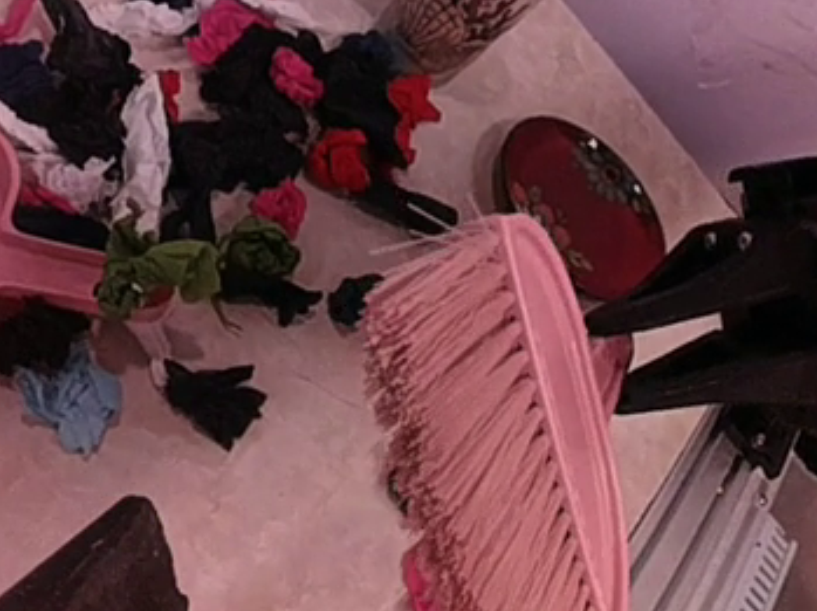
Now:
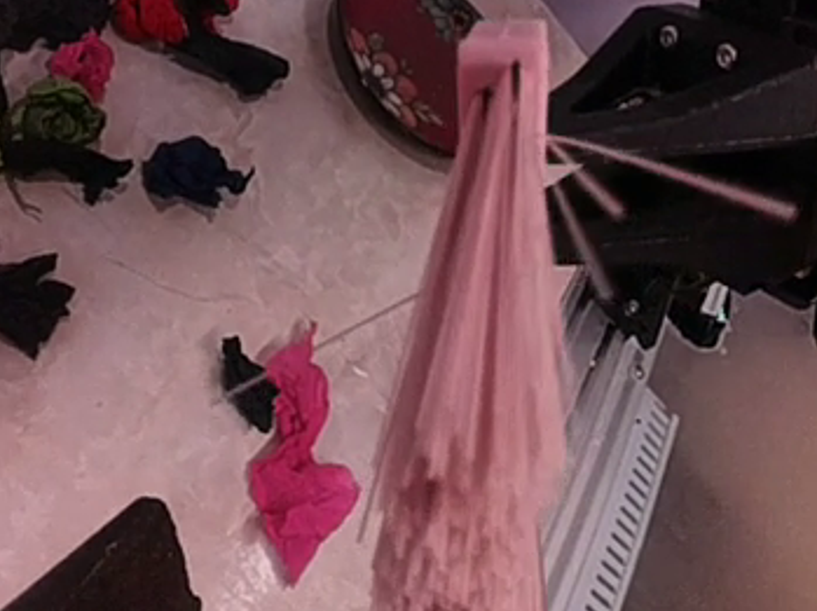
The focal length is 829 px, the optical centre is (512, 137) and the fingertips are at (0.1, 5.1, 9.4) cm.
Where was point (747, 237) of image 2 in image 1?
[793, 371]
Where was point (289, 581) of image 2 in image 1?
out of view
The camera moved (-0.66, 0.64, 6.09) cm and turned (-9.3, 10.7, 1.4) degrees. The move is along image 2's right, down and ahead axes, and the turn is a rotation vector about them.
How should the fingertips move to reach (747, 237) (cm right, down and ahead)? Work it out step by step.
Match in image 1: (793, 371)
Lens distortion: too large to triangulate
Estimated depth ≈ 20.6 cm
Right of the camera ≈ 6.0 cm
Down from the camera ≈ 2.6 cm
Offset = (right, down, depth) − fingertips = (6.0, 2.6, 20.6) − (0.1, 5.1, 9.4) = (5.9, -2.5, 11.2) cm
Between the fingers? no
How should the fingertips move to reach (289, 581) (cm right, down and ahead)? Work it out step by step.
Match in image 1: out of view, so can't triangulate
Estimated depth ≈ 30.6 cm
Right of the camera ≈ -9.4 cm
Down from the camera ≈ 18.7 cm
Offset = (right, down, depth) − fingertips = (-9.4, 18.7, 30.6) − (0.1, 5.1, 9.4) = (-9.5, 13.6, 21.2) cm
Between the fingers? no
